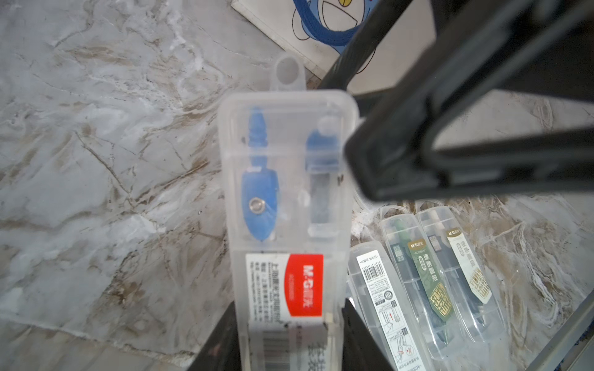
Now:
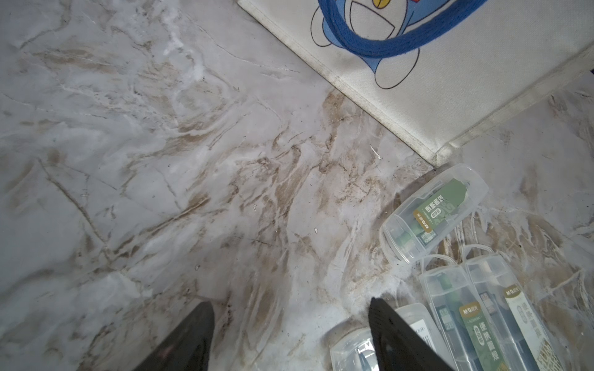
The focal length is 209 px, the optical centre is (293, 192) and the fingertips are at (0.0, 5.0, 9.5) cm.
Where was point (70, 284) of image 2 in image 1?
[104, 222]
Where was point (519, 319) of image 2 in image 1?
[457, 253]
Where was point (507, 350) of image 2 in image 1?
[447, 276]
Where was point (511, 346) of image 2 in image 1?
[450, 273]
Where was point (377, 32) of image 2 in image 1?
[345, 26]
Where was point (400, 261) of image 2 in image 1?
[364, 211]
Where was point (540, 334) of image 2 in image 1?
[474, 264]
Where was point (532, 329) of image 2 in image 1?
[468, 260]
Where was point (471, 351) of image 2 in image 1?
[416, 275]
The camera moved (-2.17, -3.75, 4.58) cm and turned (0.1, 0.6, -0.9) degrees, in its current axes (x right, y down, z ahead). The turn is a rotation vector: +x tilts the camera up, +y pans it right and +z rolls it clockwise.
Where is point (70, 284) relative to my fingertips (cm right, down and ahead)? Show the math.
Match in image 1: (104, 222)
Lens distortion: small
With the camera's turn undone = (104, 222) rotated by (-0.1, -0.6, 0.9) degrees = (99, 220)
Shift in y = 220 - 284 = -64 px
Pixels from centre = 220 - 192 = 28 px
Depth = (focal length * move down - pixels from centre * move ahead) / shift = (209 * (-3.75) - 28 * 4.58) / (-64) = (-783.75 - 128.24) / (-64) = -911.99 / (-64) = 14.2 cm
Right of the camera ≈ -15.2 cm
Down from the camera ≈ 5.8 cm
Offset = (right, down, depth) - fingertips = (-15.2, 5.8, 14.2) - (0.0, 5.0, 9.5) = (-15.2, 0.8, 4.7) cm
Is that point where the fingertips would close? no
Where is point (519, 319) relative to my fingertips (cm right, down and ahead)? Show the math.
Match in image 1: (457, 253)
Lens distortion: small
With the camera's turn undone = (457, 253) rotated by (-0.1, -0.6, 0.9) degrees = (453, 255)
Shift in x = 453 - 519 = -66 px
Pixels from centre = 453 - 293 = 160 px
Depth = (focal length * move right - pixels from centre * move ahead) / shift = (209 * (-2.17) - 160 * 4.58) / (-66) = (-453.53 - 732.8) / (-66) = -1186.33 / (-66) = 18.0 cm
Right of the camera ≈ 19.6 cm
Down from the camera ≈ 10.2 cm
Offset = (right, down, depth) - fingertips = (19.6, 10.2, 18.0) - (0.0, 5.0, 9.5) = (19.6, 5.2, 8.5) cm
Is that point where the fingertips would close? no
